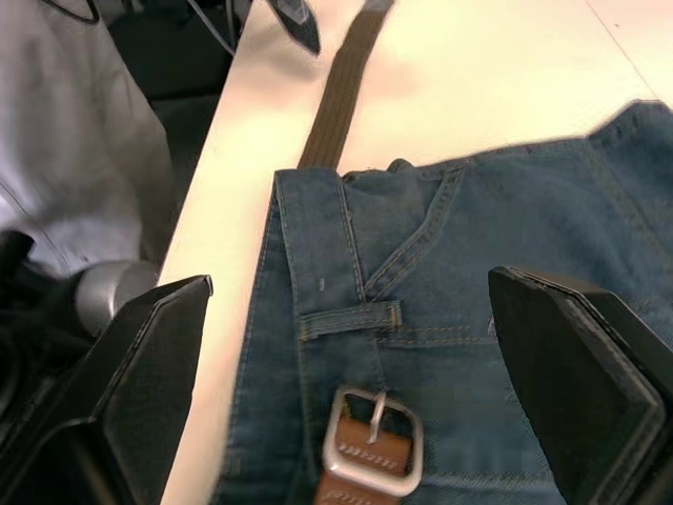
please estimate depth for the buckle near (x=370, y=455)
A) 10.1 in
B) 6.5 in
B)
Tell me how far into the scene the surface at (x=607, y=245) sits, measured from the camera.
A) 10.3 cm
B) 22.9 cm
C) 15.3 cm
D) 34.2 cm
B)
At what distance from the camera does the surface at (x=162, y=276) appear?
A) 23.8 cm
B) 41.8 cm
A)
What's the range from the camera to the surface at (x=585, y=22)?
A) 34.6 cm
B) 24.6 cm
A)
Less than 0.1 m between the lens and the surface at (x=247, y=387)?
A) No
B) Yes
A)
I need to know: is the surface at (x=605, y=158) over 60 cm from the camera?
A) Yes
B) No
B)
